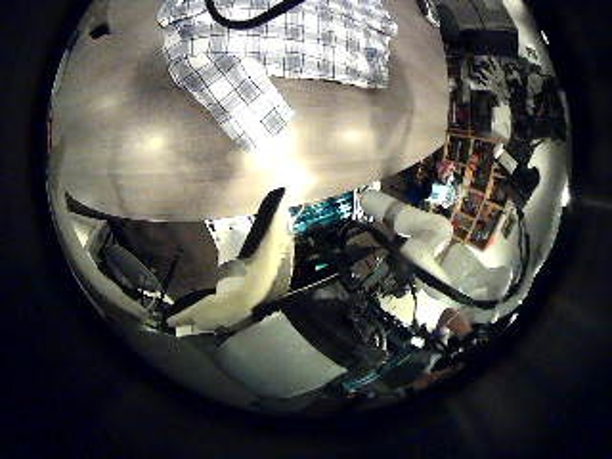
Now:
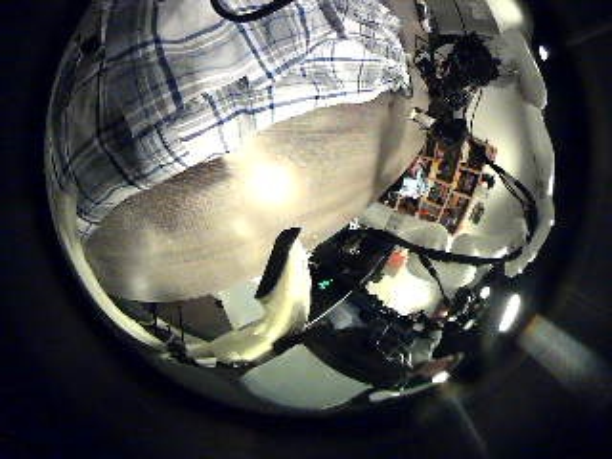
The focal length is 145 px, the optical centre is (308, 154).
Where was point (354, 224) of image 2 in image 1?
[358, 212]
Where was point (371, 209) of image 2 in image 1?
[373, 196]
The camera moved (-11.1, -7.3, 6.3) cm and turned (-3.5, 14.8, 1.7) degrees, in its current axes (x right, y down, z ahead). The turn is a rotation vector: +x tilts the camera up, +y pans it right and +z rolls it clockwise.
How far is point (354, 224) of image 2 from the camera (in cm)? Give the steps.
Match in image 1: (358, 212)
Lens distortion: too large to triangulate
Depth ~ 48.8 cm
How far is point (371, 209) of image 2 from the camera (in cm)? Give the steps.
Match in image 1: (373, 196)
Lens distortion: too large to triangulate
Depth ~ 43.8 cm
